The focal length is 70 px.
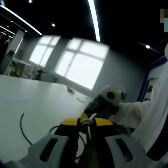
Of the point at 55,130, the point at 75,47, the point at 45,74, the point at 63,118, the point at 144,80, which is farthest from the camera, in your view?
the point at 75,47

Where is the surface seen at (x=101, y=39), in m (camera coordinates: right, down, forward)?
(0.635, -1.669, 2.358)

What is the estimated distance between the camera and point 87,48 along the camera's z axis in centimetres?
253.2

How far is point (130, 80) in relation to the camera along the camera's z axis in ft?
6.884

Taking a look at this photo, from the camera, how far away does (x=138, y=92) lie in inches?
78.65

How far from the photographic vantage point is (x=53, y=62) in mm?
2821

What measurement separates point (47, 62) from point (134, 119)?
339.1 centimetres

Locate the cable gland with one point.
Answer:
[85,122]

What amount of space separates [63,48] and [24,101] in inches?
111.58

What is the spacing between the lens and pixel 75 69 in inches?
102.56

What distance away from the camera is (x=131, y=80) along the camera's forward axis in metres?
2.096

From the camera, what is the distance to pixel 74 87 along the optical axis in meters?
2.580

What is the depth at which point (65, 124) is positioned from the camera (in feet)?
0.267

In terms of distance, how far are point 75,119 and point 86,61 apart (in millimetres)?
2568

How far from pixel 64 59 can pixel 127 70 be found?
90.89 inches

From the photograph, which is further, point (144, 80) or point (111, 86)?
point (144, 80)

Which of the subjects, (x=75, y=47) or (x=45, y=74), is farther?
(x=75, y=47)

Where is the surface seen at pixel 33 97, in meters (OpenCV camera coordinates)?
(-0.509, 0.133, 0.611)
